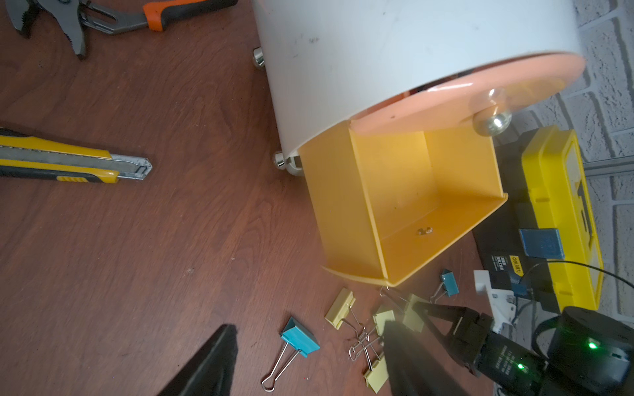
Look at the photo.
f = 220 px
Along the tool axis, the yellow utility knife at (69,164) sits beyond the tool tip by 12 centimeters.
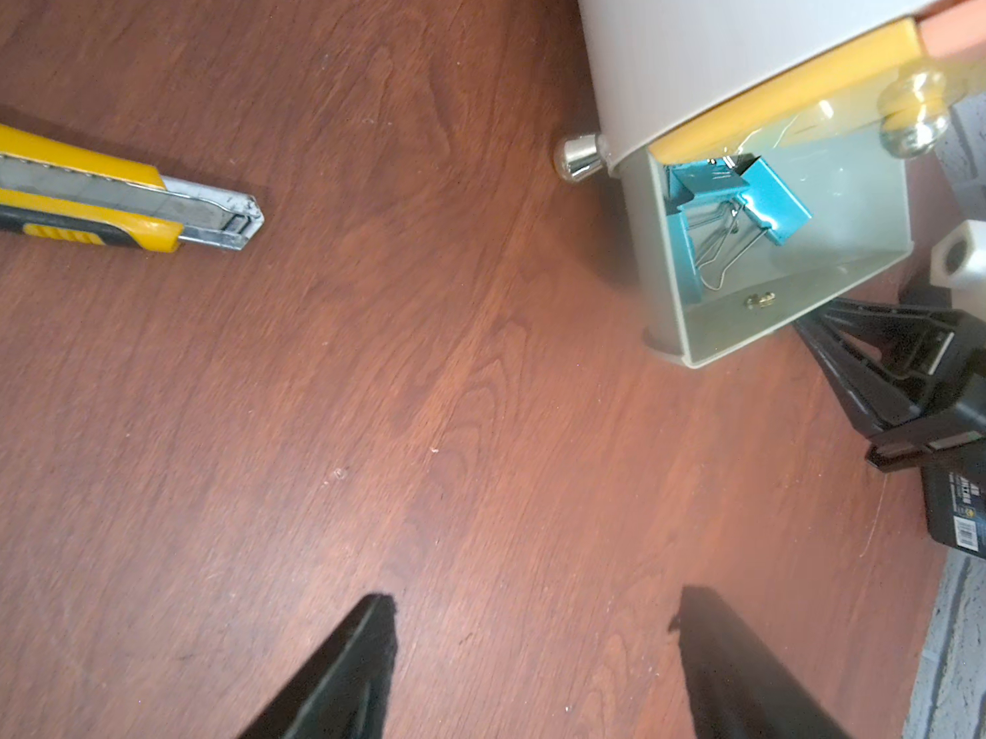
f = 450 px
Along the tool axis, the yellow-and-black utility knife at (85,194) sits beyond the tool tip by 9 centimeters.
